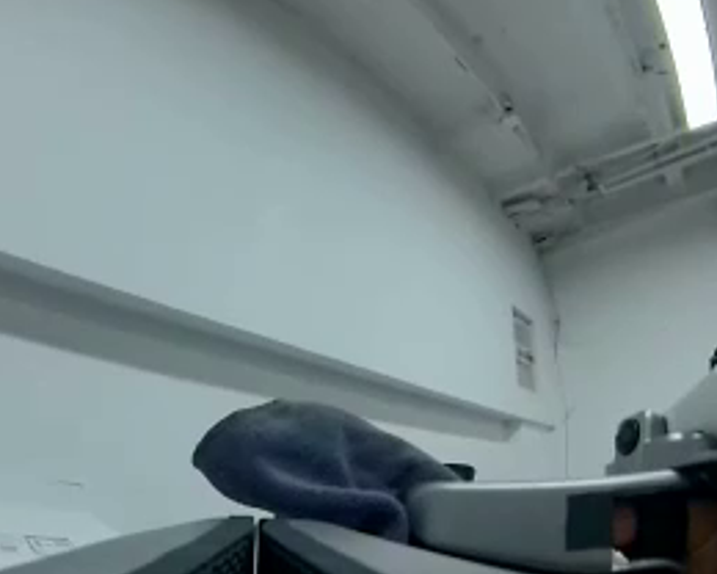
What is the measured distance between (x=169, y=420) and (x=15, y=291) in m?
0.537

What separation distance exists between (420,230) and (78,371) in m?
1.630

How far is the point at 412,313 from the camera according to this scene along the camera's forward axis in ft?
5.937

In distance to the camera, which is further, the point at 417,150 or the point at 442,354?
the point at 417,150

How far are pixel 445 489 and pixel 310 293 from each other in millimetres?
1237

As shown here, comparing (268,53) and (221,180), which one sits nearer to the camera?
(221,180)

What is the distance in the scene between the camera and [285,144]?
1.480 metres

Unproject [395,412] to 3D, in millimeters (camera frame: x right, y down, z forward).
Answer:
(172, 537, 1779)

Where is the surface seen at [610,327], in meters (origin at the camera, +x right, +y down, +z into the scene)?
(1.930, 0.270, 3.090)

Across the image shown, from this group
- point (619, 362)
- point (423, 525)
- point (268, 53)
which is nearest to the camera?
point (423, 525)

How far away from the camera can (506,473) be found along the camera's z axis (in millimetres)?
2520

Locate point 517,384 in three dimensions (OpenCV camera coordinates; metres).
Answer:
(0.993, 0.585, 2.561)

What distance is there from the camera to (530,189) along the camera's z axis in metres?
2.956

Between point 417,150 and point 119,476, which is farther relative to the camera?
point 417,150

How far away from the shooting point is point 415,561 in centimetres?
7.9

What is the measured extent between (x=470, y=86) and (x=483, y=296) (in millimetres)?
1161

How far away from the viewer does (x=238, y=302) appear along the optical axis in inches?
44.62

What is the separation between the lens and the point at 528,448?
284.3cm

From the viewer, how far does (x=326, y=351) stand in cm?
135.2

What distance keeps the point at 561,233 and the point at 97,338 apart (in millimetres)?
3486

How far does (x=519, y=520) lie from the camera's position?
0.130 metres

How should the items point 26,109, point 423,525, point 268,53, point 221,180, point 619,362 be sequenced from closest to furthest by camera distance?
point 423,525
point 26,109
point 221,180
point 268,53
point 619,362

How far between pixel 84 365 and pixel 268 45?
1.435 m
